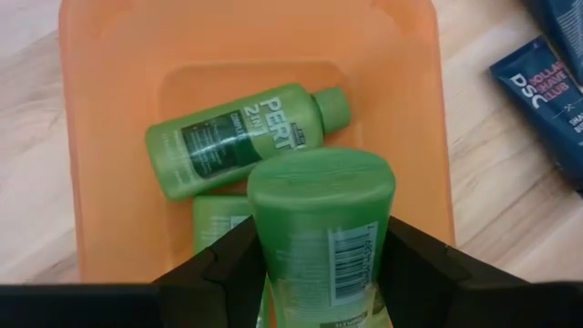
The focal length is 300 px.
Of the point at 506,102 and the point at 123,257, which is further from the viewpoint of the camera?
the point at 506,102

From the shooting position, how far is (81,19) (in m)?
0.155

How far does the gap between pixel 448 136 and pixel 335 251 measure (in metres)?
0.143

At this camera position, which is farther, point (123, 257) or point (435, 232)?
point (435, 232)

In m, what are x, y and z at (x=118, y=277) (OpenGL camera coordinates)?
(-0.090, -0.057, -0.151)

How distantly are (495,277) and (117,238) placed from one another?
163mm

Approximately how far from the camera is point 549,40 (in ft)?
0.615

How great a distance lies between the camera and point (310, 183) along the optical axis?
0.245 ft

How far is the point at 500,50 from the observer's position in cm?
18.7

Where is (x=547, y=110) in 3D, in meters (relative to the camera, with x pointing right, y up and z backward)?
(0.150, 0.033, -0.173)

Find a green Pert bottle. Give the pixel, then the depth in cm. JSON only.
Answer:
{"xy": [321, 239], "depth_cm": 7.2}

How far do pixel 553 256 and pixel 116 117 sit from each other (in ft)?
0.911

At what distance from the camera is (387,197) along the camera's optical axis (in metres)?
0.073

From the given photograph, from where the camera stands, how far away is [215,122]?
133 mm

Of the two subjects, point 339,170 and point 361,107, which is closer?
point 339,170

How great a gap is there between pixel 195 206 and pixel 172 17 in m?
0.106

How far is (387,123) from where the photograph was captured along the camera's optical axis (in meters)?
0.176

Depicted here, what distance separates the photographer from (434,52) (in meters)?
0.181
